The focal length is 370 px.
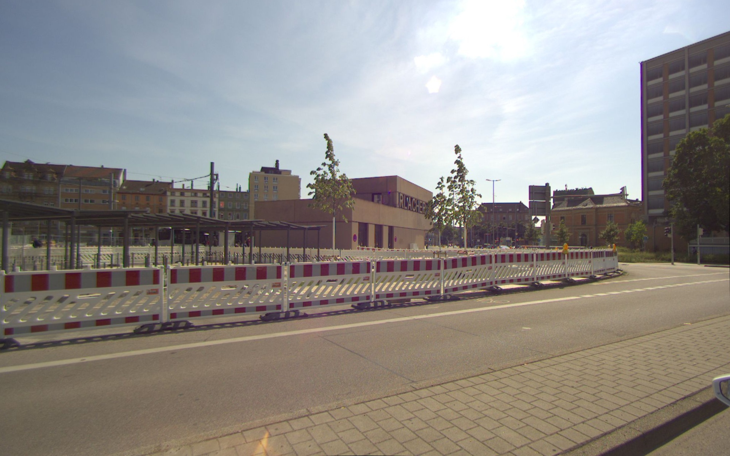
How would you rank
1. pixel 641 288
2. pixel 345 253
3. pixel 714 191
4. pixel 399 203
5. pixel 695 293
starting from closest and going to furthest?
pixel 695 293 → pixel 641 288 → pixel 345 253 → pixel 399 203 → pixel 714 191

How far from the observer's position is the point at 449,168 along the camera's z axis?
57.8 feet

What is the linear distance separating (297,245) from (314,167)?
48.5 ft

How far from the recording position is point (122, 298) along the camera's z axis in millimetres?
10727

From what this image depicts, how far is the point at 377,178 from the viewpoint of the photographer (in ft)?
118

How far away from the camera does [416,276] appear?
16.2m

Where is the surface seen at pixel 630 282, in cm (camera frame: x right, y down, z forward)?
(897, 171, 1278)

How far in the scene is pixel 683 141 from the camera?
4812cm

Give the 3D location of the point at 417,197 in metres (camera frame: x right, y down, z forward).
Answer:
(5.63, -3.64, 42.11)

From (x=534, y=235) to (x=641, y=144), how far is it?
28.8m

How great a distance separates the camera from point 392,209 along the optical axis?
34.8 metres

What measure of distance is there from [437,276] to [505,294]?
554cm

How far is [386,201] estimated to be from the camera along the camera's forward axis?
35743mm

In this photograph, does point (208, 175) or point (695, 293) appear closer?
point (695, 293)

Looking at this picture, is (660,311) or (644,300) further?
(644,300)

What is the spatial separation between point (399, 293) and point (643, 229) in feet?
243

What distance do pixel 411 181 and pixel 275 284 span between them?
28774mm

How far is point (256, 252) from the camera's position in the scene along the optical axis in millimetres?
26062

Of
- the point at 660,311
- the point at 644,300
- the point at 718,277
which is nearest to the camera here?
the point at 660,311

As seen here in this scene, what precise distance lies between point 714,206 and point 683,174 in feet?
18.1

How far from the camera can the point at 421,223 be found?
4354 centimetres

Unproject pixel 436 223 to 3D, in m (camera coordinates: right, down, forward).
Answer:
(4.34, -0.45, 23.63)

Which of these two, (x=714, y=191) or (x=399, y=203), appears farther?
(x=714, y=191)
